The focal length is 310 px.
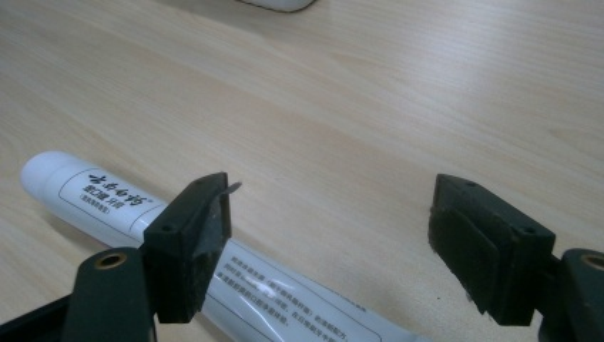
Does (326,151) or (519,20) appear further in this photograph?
(519,20)

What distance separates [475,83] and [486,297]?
0.585 ft

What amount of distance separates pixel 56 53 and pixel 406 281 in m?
0.322

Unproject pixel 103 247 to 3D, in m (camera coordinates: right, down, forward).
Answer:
(-0.101, 0.039, 0.156)

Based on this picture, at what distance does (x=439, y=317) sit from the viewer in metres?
0.130

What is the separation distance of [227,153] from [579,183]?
0.193 meters

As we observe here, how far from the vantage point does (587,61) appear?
0.696 ft

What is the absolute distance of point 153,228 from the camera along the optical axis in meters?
0.065

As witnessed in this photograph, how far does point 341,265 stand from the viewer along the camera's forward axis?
0.145m

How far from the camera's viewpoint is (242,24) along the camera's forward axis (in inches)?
10.52

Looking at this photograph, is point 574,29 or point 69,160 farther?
point 574,29

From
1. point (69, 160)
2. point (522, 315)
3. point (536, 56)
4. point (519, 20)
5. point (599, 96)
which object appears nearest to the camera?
point (522, 315)

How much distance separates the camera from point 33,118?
0.712ft

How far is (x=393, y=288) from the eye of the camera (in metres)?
0.138

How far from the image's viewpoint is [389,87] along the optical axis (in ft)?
0.690

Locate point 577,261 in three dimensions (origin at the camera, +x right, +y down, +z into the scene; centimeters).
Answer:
(5.5, 1.8, 6.2)

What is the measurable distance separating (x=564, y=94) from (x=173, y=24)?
0.305 metres

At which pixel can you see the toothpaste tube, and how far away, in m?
(91, 195), 0.135 m
